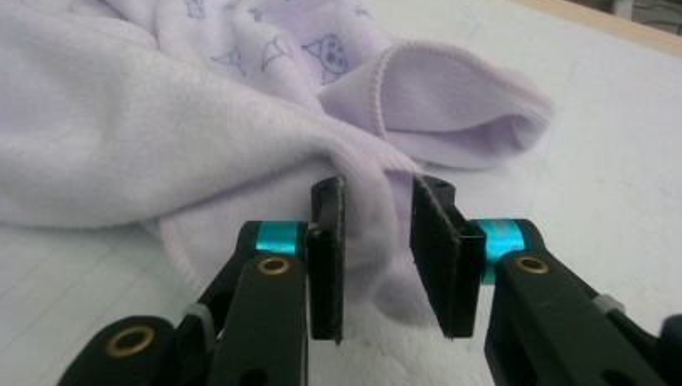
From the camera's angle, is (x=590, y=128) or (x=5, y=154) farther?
(x=590, y=128)

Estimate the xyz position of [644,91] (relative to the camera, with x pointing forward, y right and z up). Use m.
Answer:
(0.237, 0.198, 0.066)

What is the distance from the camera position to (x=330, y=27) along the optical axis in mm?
185

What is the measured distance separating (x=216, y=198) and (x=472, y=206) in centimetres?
12.0

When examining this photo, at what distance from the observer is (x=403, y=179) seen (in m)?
0.126

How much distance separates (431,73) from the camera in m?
0.136

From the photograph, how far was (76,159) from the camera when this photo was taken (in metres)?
0.123

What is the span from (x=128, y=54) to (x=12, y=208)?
0.086 meters

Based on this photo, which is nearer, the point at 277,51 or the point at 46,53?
the point at 46,53

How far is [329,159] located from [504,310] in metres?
0.061

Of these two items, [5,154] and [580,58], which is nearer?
[5,154]

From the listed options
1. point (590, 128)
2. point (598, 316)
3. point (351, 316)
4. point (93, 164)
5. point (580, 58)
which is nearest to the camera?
point (598, 316)

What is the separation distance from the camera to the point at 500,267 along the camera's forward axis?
7.1cm

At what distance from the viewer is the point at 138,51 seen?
13.0 centimetres

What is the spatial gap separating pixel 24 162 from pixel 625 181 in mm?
270

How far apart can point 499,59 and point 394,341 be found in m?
0.200

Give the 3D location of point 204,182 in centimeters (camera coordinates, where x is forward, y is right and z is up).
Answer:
(12.2, -4.5, 0.3)

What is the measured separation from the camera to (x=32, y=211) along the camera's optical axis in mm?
151

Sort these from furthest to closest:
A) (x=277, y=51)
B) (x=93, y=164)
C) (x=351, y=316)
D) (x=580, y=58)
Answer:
(x=580, y=58), (x=277, y=51), (x=351, y=316), (x=93, y=164)

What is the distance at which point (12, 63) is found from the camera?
0.431 ft

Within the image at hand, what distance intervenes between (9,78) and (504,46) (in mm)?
272

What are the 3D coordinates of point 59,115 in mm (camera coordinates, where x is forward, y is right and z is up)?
(133, -103, 28)

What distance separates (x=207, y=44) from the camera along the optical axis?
193 millimetres
